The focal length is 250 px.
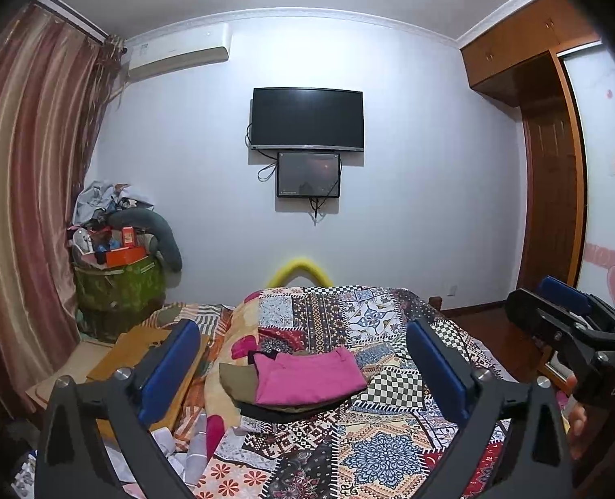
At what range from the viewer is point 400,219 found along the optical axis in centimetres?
168.7

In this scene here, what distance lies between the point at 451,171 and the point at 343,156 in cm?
87.4

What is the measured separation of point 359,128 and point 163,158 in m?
1.380

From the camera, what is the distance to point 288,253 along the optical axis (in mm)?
1686

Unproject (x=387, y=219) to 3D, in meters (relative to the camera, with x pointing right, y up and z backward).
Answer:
(0.558, 0.210, -1.681)

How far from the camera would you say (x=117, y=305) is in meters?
1.180

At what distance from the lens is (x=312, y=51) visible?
1389 mm

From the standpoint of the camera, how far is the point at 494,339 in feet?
4.792

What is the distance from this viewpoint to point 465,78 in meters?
1.468

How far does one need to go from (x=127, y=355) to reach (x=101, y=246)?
105.4 cm

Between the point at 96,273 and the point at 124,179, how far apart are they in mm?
784

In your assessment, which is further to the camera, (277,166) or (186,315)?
(277,166)

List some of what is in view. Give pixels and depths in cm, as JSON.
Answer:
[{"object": "folded pink fabric pants", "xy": [310, 379], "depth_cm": 54.1}, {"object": "patchwork-quilted bed", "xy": [383, 455], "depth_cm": 28.3}]

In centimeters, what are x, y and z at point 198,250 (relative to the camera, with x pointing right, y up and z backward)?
(-76.3, -0.8, -163.6)

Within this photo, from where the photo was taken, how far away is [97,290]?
3.768 feet

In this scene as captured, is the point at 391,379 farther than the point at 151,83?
No

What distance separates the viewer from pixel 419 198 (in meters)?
1.665

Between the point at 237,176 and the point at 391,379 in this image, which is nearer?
the point at 391,379
